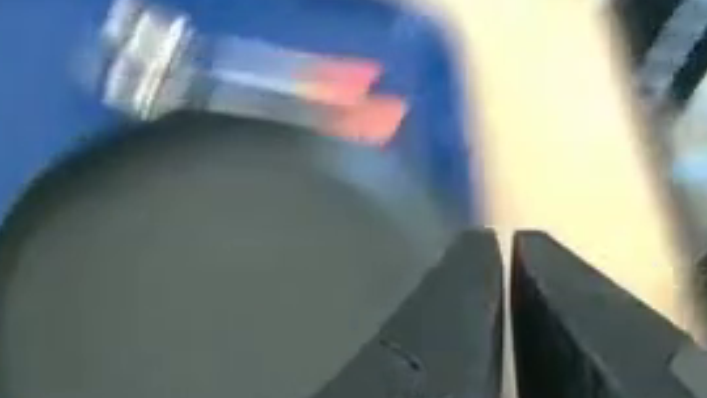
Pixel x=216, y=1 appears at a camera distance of 23 in.
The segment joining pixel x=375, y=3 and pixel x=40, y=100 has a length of 10 in.
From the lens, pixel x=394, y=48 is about 24 in away.
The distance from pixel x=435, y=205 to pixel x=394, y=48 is 7 in.
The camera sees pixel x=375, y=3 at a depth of 24 in.
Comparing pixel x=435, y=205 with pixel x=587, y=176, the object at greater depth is pixel x=587, y=176.
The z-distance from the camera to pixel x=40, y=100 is 20 in.
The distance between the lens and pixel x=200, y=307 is 17 in.
